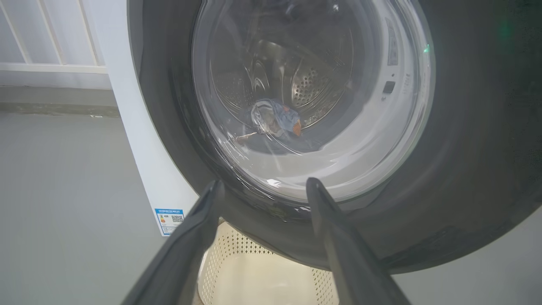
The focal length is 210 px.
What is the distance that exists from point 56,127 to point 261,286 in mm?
1080

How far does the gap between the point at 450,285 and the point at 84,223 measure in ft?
3.352

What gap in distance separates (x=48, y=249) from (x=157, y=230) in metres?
0.268

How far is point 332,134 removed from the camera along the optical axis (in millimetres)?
423

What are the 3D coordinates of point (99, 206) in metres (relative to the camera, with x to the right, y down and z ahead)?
(-0.545, 0.185, 0.622)

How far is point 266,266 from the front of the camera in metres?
0.537

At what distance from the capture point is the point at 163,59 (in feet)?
0.937

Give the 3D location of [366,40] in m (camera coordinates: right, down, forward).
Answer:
(0.160, -0.182, 0.346)

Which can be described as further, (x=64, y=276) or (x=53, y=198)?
(x=53, y=198)

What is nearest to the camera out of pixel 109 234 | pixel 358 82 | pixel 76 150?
pixel 358 82

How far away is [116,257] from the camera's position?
504 mm

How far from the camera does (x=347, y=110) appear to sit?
412 mm

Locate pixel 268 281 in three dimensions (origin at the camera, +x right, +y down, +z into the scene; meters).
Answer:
(-0.012, 0.336, 0.509)

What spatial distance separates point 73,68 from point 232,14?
1.100 metres

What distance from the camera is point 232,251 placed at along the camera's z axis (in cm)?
53.1

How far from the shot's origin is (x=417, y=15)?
0.912ft

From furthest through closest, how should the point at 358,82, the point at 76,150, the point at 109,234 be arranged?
the point at 76,150, the point at 109,234, the point at 358,82

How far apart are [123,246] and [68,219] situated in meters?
0.213

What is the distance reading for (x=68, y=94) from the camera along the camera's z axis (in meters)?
0.936

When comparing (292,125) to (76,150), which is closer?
(292,125)

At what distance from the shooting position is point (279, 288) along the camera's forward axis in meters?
0.497

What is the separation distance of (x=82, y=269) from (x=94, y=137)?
0.583 meters

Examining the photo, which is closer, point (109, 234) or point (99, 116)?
point (109, 234)
